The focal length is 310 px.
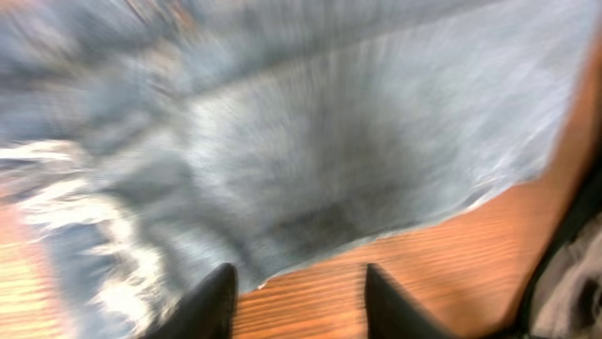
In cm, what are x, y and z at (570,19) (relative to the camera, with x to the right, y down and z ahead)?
(27.9, -15.6, 31.4)

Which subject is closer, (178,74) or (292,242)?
(178,74)

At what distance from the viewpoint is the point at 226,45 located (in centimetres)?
19.5

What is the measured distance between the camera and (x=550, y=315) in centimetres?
47.9

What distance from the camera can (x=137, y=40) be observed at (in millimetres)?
175

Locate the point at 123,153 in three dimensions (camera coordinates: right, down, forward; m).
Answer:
(-0.113, -0.010, 0.192)

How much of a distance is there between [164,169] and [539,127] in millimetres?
406

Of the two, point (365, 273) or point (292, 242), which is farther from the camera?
point (365, 273)

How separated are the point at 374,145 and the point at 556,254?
409 mm

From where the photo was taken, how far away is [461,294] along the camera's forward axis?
0.41 metres

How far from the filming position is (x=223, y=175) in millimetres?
223

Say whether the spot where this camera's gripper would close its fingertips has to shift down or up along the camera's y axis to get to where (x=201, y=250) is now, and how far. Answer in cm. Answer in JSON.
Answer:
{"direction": "down", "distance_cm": 2.9}

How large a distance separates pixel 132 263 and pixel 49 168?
0.08 metres

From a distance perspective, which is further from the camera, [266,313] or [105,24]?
[266,313]

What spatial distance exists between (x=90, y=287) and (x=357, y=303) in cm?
25.1

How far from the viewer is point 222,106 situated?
0.21 meters

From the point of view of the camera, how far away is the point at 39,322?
207mm

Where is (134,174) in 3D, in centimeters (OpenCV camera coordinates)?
(-11.0, 0.3, 19.9)

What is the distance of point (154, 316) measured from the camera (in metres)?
0.24

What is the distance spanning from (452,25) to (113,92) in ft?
0.87

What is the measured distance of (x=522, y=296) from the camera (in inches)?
19.43

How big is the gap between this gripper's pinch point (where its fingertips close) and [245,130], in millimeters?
143

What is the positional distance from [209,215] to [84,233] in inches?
3.15

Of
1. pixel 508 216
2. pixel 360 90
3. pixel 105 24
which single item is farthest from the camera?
pixel 508 216

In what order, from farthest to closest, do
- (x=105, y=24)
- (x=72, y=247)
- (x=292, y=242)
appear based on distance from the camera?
(x=292, y=242)
(x=72, y=247)
(x=105, y=24)

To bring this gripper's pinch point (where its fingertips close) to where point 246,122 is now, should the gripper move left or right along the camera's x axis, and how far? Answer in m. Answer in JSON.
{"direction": "left", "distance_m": 0.038}

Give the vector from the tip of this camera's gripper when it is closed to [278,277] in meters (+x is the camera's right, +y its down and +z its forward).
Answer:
(-0.020, 0.064, 0.182)
